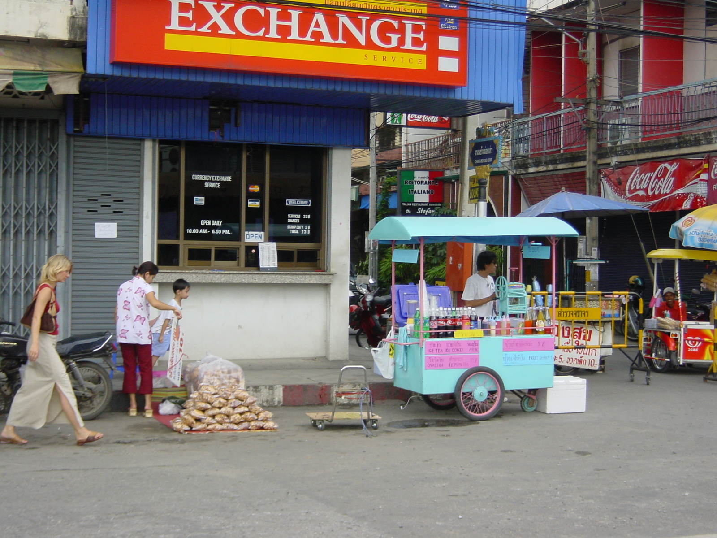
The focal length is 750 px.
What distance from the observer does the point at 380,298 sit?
48.5 feet

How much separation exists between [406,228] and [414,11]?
3841 mm

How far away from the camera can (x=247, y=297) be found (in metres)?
11.1

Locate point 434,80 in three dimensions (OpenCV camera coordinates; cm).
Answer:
(104, -260, 1030)

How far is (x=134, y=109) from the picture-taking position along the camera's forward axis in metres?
10.3

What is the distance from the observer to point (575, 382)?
9.02 metres

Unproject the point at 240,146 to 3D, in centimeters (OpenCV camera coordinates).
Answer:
(-176, -182, 1112)

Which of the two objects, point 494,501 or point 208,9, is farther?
point 208,9

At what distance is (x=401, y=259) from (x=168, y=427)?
330cm

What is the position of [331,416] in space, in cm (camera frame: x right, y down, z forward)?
(-28, 157, 796)

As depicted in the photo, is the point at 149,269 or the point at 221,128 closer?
the point at 149,269

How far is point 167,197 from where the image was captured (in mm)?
10805

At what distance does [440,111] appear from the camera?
1172 centimetres

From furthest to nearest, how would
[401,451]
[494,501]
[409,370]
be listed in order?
1. [409,370]
2. [401,451]
3. [494,501]

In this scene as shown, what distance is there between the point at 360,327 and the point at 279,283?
3277 millimetres

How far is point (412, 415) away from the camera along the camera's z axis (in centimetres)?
892

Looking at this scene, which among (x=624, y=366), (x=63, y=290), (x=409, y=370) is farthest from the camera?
(x=624, y=366)

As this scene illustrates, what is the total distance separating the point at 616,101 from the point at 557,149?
2845 millimetres

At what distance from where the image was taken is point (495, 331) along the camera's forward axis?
8766mm

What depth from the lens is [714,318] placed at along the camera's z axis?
12.0 m

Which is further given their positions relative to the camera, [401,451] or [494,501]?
[401,451]

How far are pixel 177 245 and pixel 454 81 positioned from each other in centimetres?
458

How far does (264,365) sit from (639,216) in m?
11.9
